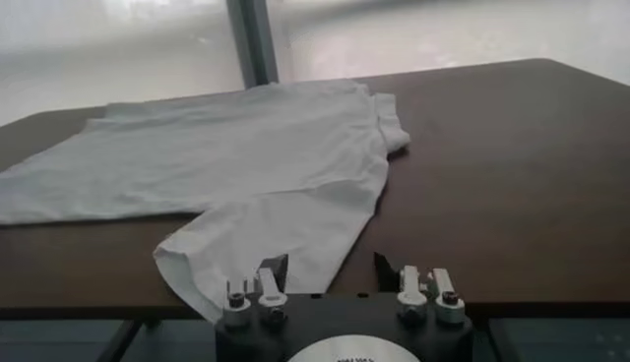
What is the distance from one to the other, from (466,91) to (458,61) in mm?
342

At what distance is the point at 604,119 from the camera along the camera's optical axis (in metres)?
0.424

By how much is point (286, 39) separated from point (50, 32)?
0.641m

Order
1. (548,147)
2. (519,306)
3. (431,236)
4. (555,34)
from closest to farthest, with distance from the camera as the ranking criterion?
(519,306)
(431,236)
(548,147)
(555,34)

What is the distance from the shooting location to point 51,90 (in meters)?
0.936

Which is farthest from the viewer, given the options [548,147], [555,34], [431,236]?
[555,34]

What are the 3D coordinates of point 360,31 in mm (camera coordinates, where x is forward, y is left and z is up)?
(856, -115, 411)

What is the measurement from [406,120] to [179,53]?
0.711 meters

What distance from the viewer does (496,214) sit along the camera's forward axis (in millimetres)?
282

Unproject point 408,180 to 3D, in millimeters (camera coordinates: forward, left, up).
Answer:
(346, -97, 7)

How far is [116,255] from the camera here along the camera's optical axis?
286 mm

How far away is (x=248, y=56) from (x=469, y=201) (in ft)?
2.562

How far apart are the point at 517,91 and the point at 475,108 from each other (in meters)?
0.111

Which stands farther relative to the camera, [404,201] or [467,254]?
[404,201]

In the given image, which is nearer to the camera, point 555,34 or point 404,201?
point 404,201

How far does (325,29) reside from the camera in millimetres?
860

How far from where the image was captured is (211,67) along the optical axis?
0.913 meters

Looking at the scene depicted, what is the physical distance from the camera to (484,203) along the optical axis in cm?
29.8

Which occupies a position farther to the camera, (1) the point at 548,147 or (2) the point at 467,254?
(1) the point at 548,147

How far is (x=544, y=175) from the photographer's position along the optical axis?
329 millimetres

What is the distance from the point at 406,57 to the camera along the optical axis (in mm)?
873

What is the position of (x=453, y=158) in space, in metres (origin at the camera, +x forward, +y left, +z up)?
(0.379, -0.159, 0.033)

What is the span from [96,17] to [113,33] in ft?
0.171
